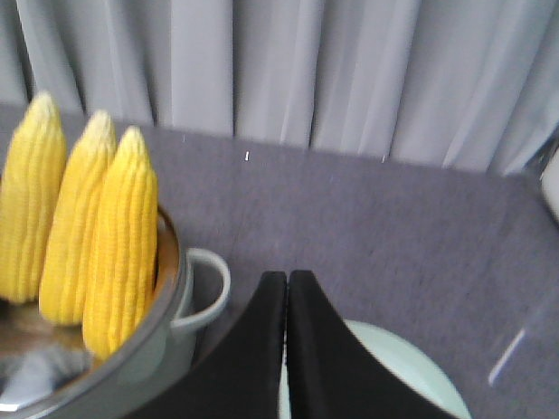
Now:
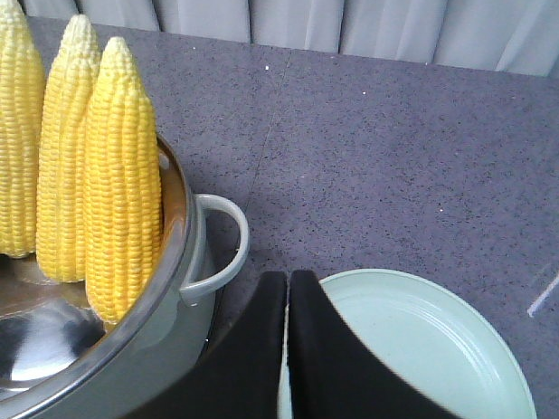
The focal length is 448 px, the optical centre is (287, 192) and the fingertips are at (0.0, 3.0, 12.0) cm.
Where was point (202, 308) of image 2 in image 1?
[185, 348]
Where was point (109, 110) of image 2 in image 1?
[123, 181]
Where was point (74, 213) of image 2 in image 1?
[79, 264]
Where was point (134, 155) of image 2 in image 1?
[139, 217]
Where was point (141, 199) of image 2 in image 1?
[141, 252]
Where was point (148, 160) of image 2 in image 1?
[150, 221]
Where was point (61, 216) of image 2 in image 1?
[67, 266]
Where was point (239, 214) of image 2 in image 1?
[222, 266]
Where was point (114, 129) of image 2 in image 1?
[125, 196]
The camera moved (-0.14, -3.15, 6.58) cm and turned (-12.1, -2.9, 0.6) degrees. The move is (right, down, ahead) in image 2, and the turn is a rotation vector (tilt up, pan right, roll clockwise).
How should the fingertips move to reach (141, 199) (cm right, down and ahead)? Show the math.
Same point in image 1: (141, 252)
Lens distortion: small
With the camera's turn undone = (141, 252) rotated by (12.1, 2.9, -0.6) degrees = (167, 158)
Shift in y = 158 - 199 = -41 px
Pixels from centre = 158 - 192 = -34 px
Depth = (focal length * move down - pixels from centre * move ahead) / shift = (448 * (-3.15) - (-34) * 6.58) / (-41) = (-1411.2 - (-223.72)) / (-41) = -1187.48 / (-41) = 29.0 cm
Right of the camera = (x - centre x) * depth / focal length = (141 - 287) * 29.0 / 448 = -9.5 cm
Down from the camera = (y - centre y) * depth / focal length = (199 - 192) * 29.0 / 448 = 0.5 cm
Offset = (right, down, depth) - fingertips = (-9.5, 0.5, 29.0) - (0.0, 3.0, 12.0) = (-9.5, -2.5, 17.0) cm
Would the fingertips close on that exact spot? no
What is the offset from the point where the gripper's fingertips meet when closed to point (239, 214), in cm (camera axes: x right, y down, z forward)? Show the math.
Same point in image 1: (222, 266)
Lens distortion: small
With the camera's turn undone = (222, 266) rotated by (12.1, 2.9, -0.6) degrees = (246, 171)
Shift in y = 171 - 214 = -43 px
Pixels from centre = 171 - 192 = -21 px
Depth = (focal length * move down - pixels from centre * move ahead) / shift = (448 * (-3.15) - (-21) * 6.58) / (-43) = (-1411.2 - (-138.18)) / (-43) = -1273.02 / (-43) = 29.6 cm
Right of the camera = (x - centre x) * depth / focal length = (239 - 287) * 29.6 / 448 = -3.2 cm
Down from the camera = (y - centre y) * depth / focal length = (214 - 192) * 29.6 / 448 = 1.5 cm
Offset = (right, down, depth) - fingertips = (-3.2, 1.5, 29.6) - (0.0, 3.0, 12.0) = (-3.2, -1.5, 17.6) cm
Would the fingertips close on that exact spot? no
